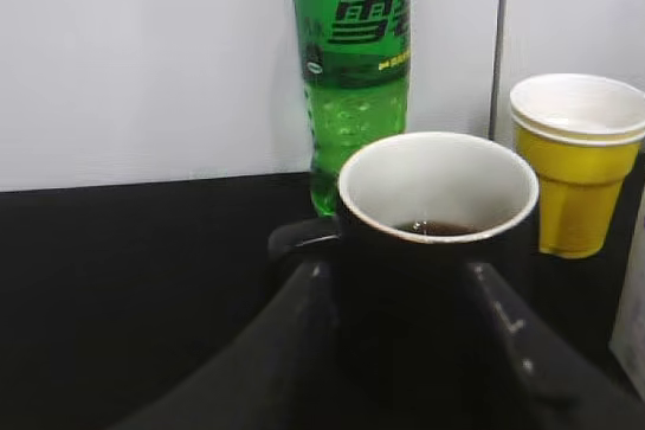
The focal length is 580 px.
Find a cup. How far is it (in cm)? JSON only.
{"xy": [589, 165], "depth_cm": 28.1}
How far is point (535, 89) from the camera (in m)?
0.32
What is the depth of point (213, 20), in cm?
34.0
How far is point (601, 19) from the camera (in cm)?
36.6
